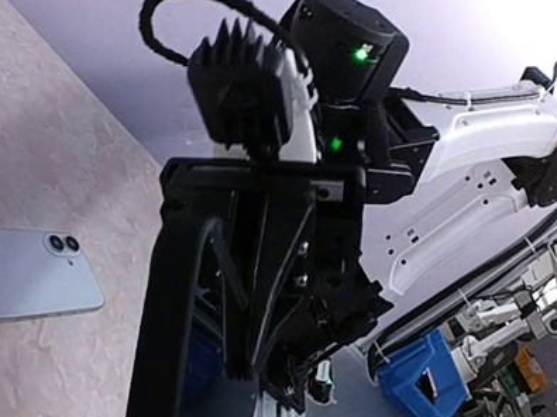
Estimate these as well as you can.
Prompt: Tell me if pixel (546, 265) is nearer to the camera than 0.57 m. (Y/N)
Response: N.

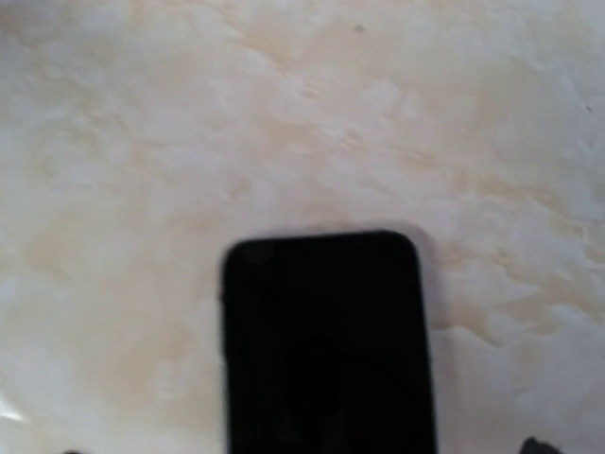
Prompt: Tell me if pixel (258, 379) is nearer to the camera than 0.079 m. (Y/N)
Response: N.

